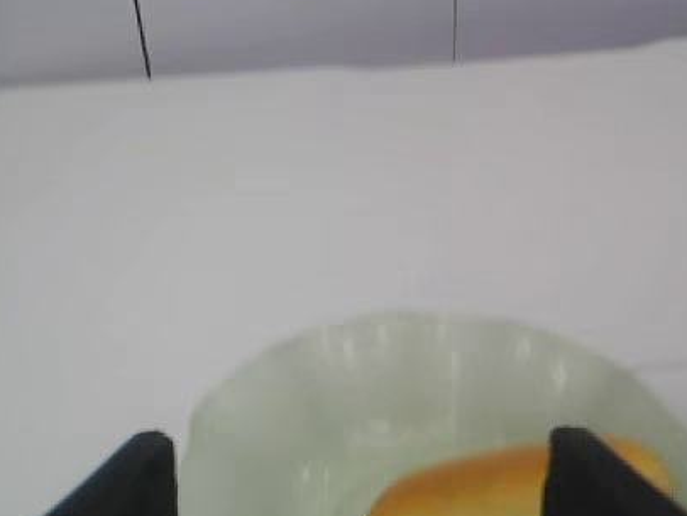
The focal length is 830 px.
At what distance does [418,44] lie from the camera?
3.332 ft

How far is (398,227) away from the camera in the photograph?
2.046ft

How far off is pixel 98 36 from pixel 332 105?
27.9 cm

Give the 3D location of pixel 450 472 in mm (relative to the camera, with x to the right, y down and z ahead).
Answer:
(42, 84, 326)

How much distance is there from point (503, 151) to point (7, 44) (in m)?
0.552

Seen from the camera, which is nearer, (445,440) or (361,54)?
(445,440)

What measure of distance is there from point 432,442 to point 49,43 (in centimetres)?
70.4

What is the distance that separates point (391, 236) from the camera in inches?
24.07

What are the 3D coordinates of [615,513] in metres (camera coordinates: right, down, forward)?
(0.030, 0.028, 0.092)

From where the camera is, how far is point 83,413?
1.494 feet

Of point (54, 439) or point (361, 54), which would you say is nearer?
point (54, 439)

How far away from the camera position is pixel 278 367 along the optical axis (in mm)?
398

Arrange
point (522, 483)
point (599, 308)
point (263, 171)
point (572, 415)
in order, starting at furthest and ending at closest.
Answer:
point (263, 171)
point (599, 308)
point (572, 415)
point (522, 483)

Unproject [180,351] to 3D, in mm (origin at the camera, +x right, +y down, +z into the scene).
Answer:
(-98, 56, 501)

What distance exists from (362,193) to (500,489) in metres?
0.395

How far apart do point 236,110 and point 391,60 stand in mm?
251

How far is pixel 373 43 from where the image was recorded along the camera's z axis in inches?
39.56

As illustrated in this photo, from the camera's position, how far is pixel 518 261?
0.573 metres

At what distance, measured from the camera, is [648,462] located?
1.010ft

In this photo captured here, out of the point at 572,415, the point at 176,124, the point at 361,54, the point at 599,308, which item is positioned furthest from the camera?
the point at 361,54

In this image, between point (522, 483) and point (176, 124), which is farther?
point (176, 124)

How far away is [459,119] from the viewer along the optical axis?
31.67 inches

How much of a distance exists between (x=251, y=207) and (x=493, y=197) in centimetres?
19.2
